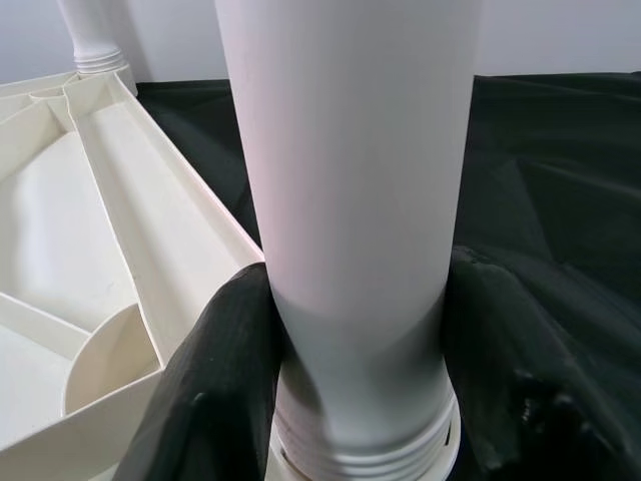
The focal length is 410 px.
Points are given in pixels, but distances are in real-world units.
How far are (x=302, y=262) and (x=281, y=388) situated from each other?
0.03m

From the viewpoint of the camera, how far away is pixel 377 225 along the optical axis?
62 mm

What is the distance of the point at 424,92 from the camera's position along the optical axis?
57 mm

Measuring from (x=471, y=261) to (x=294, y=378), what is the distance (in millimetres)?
42

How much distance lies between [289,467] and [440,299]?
5.3cm

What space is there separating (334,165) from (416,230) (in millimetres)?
17

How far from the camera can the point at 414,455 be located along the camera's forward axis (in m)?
0.08

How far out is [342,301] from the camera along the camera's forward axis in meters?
0.07

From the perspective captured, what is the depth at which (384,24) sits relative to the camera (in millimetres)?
51

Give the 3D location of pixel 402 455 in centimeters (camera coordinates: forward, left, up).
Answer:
(8.2, -1.7, -4.5)

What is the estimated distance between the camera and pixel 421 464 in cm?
8.5

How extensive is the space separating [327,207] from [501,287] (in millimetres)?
33

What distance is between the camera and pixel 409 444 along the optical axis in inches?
3.23

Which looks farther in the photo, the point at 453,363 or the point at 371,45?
the point at 453,363

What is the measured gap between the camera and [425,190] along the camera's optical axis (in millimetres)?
62

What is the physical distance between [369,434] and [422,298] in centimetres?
3.1

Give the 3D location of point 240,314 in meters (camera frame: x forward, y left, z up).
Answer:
(0.068, 0.013, -0.013)

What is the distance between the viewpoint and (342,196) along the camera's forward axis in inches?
2.37

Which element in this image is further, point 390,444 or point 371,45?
point 390,444

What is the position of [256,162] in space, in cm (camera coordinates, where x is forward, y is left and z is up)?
(6.3, 1.0, 1.1)
